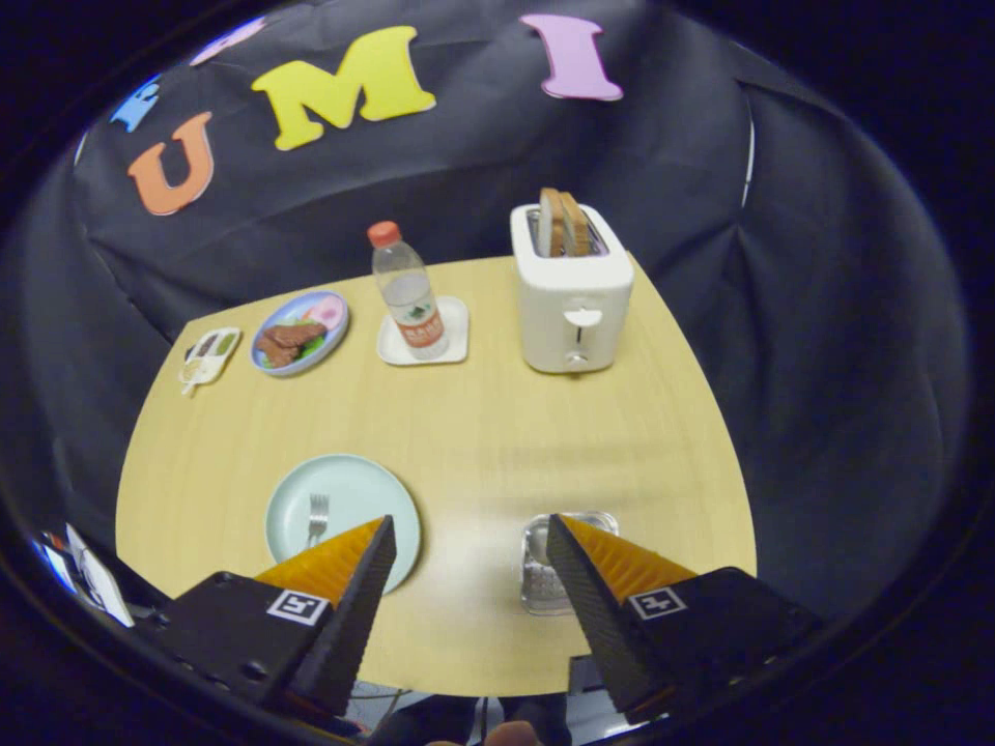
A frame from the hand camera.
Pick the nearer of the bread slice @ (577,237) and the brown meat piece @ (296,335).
the bread slice
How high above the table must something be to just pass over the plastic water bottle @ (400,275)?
22.9 cm
